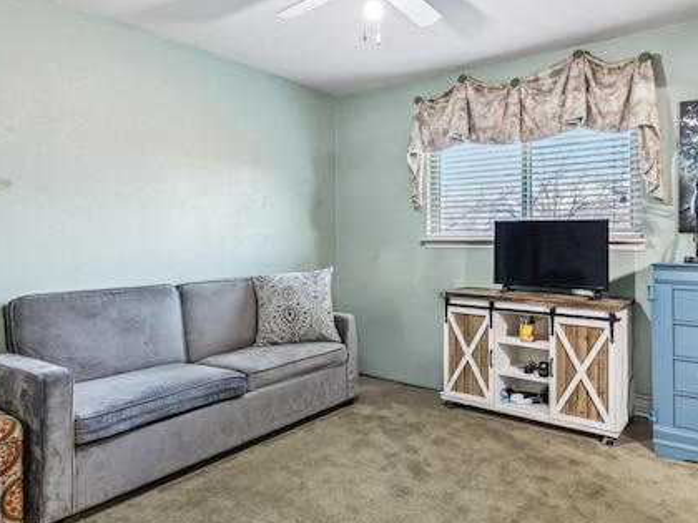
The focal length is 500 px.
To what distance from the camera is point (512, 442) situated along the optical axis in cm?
290

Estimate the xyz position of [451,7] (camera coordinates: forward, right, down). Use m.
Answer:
(2.71, 0.57, -1.41)

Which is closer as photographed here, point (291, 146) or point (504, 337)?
point (504, 337)

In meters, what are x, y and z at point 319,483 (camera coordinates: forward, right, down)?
(2.49, -0.13, 1.08)

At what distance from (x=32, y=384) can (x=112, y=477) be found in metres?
0.54

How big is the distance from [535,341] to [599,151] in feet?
4.36

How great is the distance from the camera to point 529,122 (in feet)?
11.2

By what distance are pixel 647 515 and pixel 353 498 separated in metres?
1.27

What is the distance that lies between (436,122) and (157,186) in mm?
2094

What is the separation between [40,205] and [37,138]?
36cm

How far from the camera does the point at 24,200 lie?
2.76 meters

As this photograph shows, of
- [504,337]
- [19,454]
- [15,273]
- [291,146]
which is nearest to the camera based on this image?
[19,454]

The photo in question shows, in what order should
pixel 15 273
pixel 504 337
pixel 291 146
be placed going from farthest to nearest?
pixel 291 146, pixel 504 337, pixel 15 273

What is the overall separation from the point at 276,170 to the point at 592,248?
2442 millimetres

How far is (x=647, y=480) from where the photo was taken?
240 centimetres

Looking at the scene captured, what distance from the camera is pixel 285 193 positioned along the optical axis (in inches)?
165

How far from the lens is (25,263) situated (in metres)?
2.78

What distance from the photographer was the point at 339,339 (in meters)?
3.58

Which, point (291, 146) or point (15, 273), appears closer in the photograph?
point (15, 273)

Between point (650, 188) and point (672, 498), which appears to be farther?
point (650, 188)

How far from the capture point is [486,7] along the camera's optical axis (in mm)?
2702

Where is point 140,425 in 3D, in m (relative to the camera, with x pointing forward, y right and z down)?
(2.41, -0.95, 0.75)

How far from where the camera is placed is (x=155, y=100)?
3.29m
